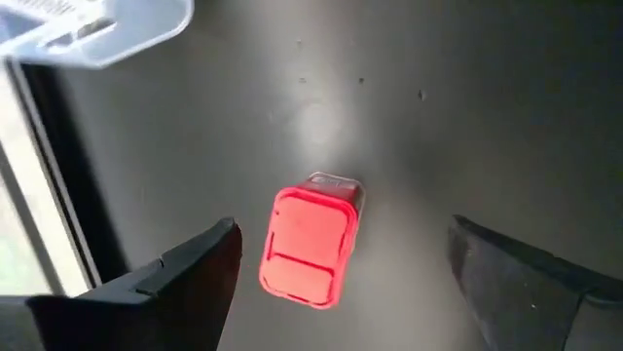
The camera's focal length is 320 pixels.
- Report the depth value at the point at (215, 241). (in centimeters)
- 8.3 cm
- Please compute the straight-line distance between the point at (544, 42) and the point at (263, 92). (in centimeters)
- 20.6 cm
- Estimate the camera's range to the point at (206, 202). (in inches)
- 11.2 in
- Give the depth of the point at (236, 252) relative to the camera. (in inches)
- 3.8 in
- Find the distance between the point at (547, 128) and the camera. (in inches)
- 8.6 in
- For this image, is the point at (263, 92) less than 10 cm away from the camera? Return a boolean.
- False
